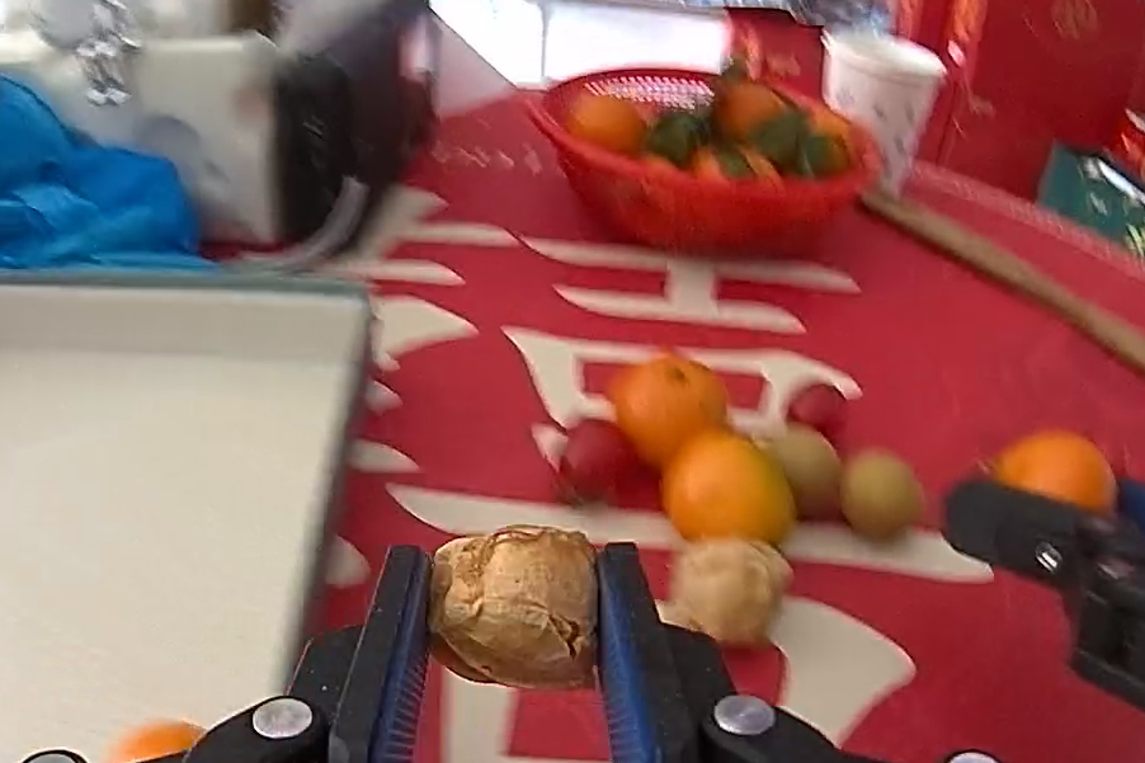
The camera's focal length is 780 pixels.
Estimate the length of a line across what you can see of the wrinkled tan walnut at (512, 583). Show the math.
Actual size ≈ 2.4 cm
Edges: (512, 526), (512, 687)
Apparent size = 687 - 526 = 161 px
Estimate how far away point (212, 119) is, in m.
0.296
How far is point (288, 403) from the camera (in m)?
0.256
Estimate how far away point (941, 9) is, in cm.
121.7
